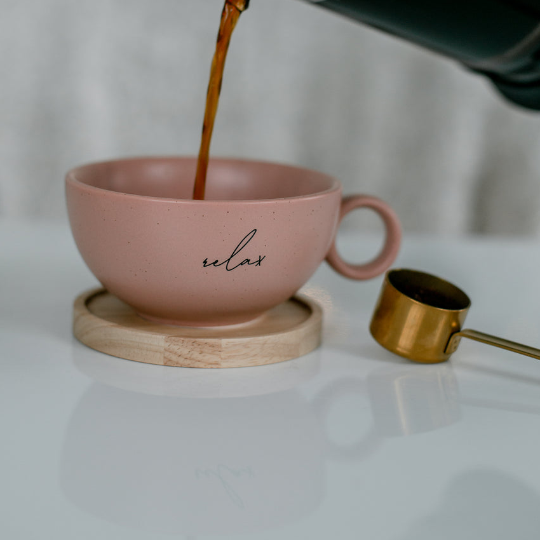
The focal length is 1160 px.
depth reading for the pink ceramic mug ... 47 centimeters
the wooden coaster camera distance ... 48 centimeters
the wooden coaster located at (194, 340)–the pink ceramic mug located at (211, 235) distance ... 5 centimeters
measured depth of pixel (78, 459) ... 41 centimeters
